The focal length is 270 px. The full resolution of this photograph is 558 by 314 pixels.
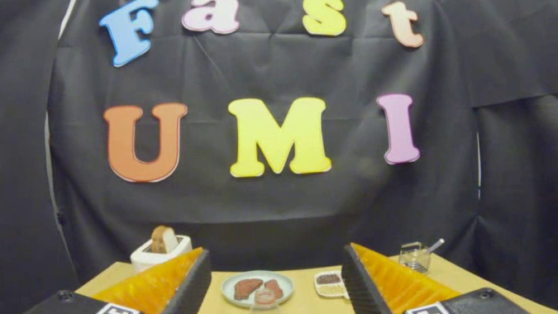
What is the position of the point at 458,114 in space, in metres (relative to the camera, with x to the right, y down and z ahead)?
(0.818, -0.215, 1.027)

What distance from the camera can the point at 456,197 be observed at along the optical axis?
0.997 m

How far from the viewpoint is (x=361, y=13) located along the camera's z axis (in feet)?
3.436

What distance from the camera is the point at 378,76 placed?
101.6cm

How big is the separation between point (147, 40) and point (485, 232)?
174.5 cm

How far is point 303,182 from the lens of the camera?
92.1 cm

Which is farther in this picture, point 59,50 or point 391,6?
point 391,6

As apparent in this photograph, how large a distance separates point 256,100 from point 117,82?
0.545m

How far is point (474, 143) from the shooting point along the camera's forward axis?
3.324 feet

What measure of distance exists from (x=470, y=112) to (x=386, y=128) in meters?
0.498

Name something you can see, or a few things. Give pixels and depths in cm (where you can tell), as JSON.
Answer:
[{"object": "small dish", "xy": [330, 285], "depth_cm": 68.2}, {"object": "plate", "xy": [228, 292], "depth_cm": 64.2}, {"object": "white toaster", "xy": [160, 249], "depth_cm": 62.4}, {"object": "glass jar", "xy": [416, 256]}]

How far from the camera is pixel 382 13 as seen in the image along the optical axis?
3.452ft

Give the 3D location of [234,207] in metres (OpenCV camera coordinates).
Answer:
(-0.147, 0.193, 0.874)

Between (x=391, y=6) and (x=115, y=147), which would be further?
(x=391, y=6)

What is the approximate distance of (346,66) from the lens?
101.0cm

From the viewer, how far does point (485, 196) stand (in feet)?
3.167

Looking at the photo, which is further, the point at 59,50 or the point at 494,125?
the point at 494,125

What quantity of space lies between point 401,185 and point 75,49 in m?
1.483
